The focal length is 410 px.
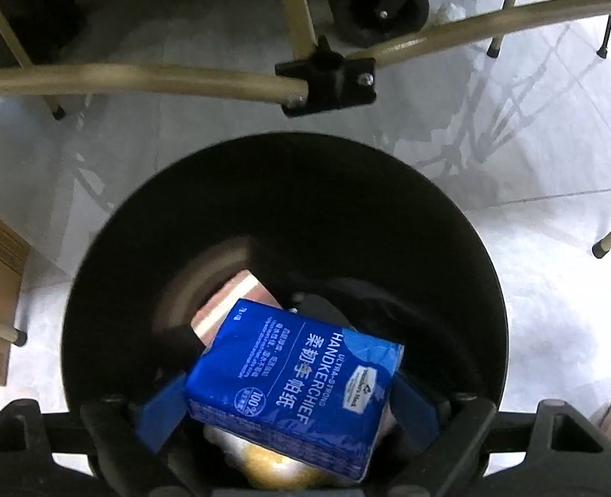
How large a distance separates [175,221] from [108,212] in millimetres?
352

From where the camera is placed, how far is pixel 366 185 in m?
0.244

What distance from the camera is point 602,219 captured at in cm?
51.4

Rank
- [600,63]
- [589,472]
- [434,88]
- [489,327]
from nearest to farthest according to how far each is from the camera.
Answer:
[589,472] < [489,327] < [434,88] < [600,63]

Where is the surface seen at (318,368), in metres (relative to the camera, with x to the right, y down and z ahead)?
(0.005, 0.044, 0.144)

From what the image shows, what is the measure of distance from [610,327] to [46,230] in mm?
829

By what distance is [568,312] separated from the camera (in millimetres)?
453

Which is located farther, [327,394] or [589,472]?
[327,394]

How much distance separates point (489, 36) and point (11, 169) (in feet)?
2.472

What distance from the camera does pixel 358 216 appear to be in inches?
10.70

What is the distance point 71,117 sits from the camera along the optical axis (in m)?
0.635

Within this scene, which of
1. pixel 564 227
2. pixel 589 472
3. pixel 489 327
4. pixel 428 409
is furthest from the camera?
pixel 564 227

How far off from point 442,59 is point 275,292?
0.552 meters

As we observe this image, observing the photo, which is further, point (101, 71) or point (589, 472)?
point (101, 71)

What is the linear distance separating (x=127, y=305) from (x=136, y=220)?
58 mm

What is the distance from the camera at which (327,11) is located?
735 mm

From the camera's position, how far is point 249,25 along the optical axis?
72.1 centimetres

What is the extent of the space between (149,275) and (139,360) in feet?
0.193

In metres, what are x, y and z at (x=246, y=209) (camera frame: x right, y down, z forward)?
(-0.041, -0.028, 0.288)

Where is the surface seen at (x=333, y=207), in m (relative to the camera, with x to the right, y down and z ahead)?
(0.019, -0.028, 0.276)

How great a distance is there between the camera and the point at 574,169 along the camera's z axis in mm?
554

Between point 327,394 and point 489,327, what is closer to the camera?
point 327,394

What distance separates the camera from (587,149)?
57.5 centimetres
